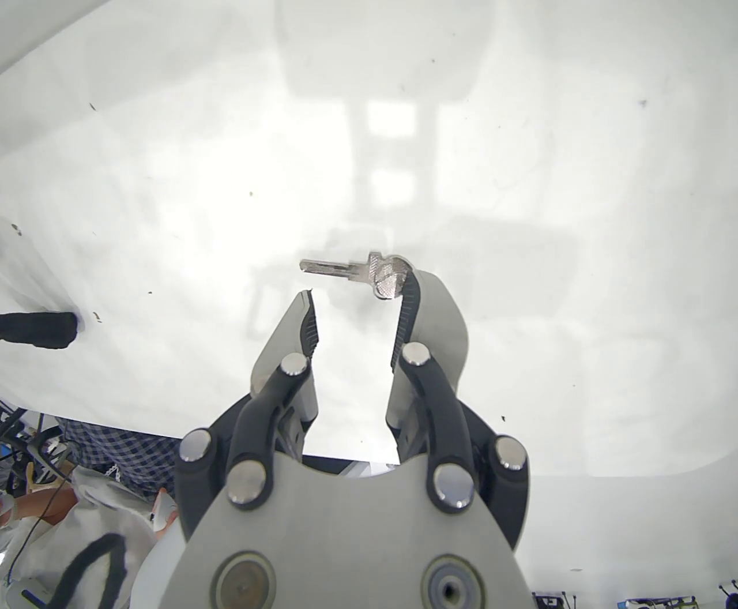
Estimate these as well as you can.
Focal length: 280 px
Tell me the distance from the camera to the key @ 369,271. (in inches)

~5.8 in.

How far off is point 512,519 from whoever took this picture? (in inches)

~2.2 in.

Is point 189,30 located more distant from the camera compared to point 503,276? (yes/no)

No.

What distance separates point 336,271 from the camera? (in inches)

~5.8 in.

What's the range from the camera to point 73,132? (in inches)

~5.0 in.

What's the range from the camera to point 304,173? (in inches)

~4.9 in.

